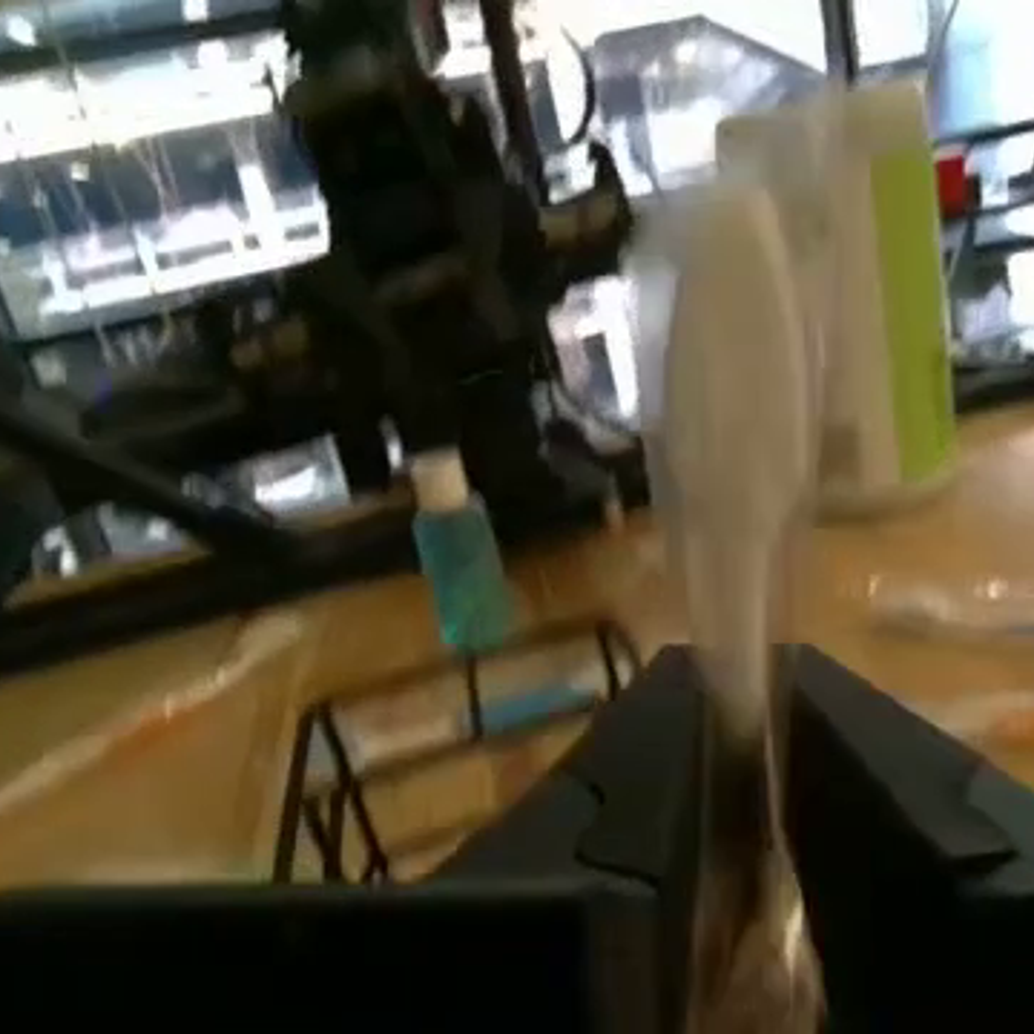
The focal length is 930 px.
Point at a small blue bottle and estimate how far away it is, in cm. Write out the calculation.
Position in the image: (458, 550)
Edge pixels: (430, 451), (485, 648)
Apparent span = sqrt((485 - 430)^2 + (648 - 451)^2) = 205 px
Actual span: about 9.8 cm
Distance = focal length * actual span / apparent span = 930 * 9.8 / 205 = 44.5 cm
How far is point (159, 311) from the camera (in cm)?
313.4
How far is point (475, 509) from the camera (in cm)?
43.6
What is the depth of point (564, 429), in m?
0.59
